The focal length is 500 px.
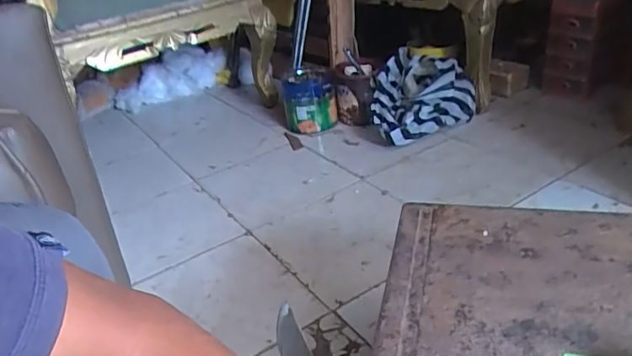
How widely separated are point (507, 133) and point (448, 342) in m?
0.96

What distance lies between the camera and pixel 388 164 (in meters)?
1.18

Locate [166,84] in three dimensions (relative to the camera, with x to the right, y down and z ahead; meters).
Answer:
(-0.509, -0.317, 1.701)

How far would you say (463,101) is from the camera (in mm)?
1318

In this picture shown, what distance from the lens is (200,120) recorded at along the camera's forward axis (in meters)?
1.53

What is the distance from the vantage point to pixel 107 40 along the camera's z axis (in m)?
1.19

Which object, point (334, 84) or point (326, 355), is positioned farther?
point (334, 84)

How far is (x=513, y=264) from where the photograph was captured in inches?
19.94

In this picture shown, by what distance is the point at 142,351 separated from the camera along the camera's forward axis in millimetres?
291

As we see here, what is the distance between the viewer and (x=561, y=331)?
1.407ft

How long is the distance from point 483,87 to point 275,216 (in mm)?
739

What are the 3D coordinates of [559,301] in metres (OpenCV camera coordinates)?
(0.222, 0.112, 0.454)

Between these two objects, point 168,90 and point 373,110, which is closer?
point 373,110

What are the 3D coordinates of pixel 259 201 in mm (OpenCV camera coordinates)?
(-125, 52, 1111)

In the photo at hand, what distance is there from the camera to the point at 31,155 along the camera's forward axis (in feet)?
1.77

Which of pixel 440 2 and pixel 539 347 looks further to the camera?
pixel 440 2

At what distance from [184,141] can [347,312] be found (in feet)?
2.65

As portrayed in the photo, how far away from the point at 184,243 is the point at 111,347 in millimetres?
760

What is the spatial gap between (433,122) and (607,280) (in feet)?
2.73

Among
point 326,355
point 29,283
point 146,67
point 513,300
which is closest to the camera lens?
point 29,283

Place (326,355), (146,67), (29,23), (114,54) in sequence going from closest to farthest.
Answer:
1. (29,23)
2. (326,355)
3. (114,54)
4. (146,67)

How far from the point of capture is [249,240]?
0.98 meters

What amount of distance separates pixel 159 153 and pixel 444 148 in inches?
30.35
